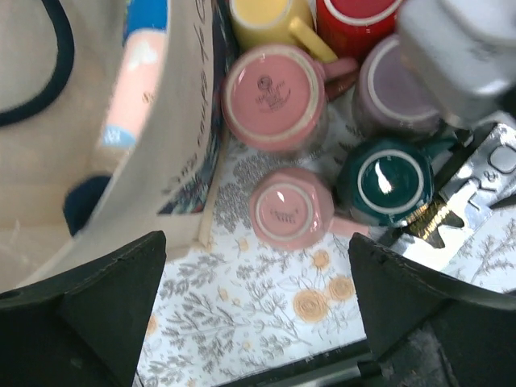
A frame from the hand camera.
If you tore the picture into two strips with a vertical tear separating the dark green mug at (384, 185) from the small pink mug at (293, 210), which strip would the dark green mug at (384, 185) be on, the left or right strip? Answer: right
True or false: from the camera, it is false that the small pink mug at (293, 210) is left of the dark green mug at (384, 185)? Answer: false
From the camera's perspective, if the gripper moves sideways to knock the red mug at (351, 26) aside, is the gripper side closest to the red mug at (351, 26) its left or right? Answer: right
